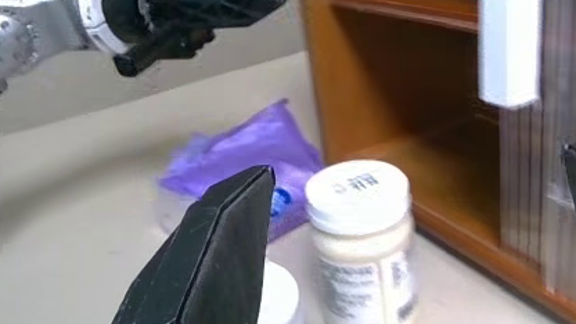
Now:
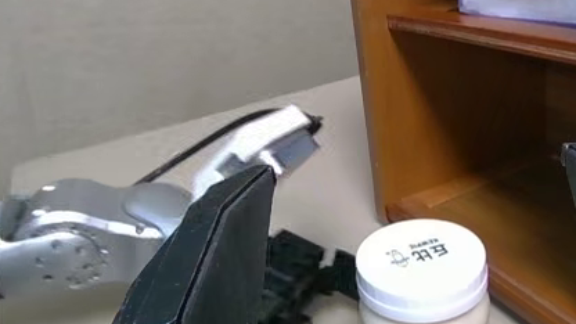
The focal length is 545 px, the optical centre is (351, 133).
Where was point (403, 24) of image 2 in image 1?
[342, 2]
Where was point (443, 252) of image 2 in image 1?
[374, 183]
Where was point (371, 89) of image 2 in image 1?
[317, 59]
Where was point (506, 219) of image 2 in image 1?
[434, 168]
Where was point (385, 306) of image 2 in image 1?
[329, 225]
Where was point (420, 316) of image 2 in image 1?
[356, 230]
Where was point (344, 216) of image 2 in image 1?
hidden
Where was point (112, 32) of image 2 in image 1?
hidden
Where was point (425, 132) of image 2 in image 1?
[364, 96]
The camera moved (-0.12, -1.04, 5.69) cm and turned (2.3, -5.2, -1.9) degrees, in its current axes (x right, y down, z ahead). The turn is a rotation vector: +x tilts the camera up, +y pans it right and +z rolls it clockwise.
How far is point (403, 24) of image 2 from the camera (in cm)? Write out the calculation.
Match in image 1: (342, 2)
Lens distortion: small
With the camera's turn undone = (342, 2) rotated by (-2.3, 5.2, 1.9) degrees = (395, 25)
Parallax in x = 395 − 403 = -8 px, too small to triangulate
Depth by eye ≈ 34.4 cm
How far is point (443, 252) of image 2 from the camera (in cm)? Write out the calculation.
Match in image 1: (374, 183)
Lens distortion: small
With the camera's turn undone = (374, 183) rotated by (-2.3, 5.2, 1.9) degrees = (422, 207)
Parallax in y = 207 − 252 = -45 px
Pixels from centre = 207 − 133 = 74 px
Depth = (focal length × move down − pixels from centre × move ahead) ÷ parallax = (545 × (-1.04) − 74 × 5.69) ÷ (-45) = (-566.8 − 421.06) ÷ (-45) = -987.86 ÷ (-45) = 22.0 cm
